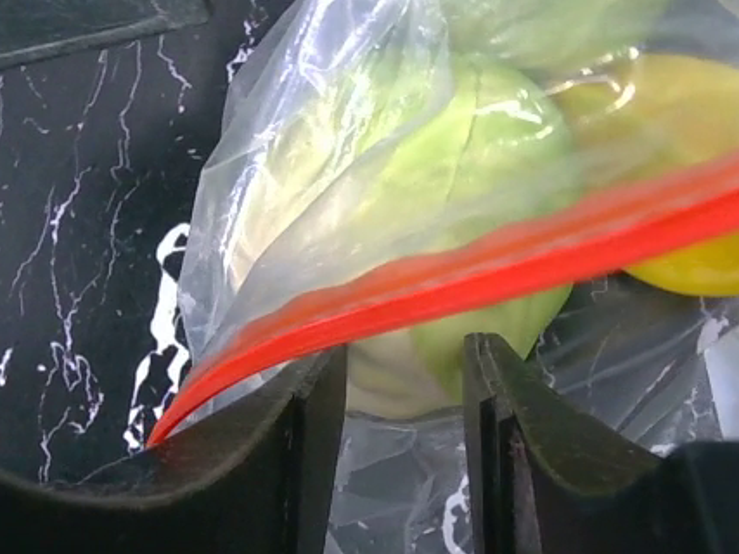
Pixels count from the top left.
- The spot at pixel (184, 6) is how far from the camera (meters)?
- Its depth is about 0.172 m.
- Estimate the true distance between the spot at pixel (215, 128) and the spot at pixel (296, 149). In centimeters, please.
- I'd say 10.4 cm.
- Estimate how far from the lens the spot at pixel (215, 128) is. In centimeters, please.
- It's 27.0 cm away.
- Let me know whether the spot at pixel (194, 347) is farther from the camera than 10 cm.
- yes
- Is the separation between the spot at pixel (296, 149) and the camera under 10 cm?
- no
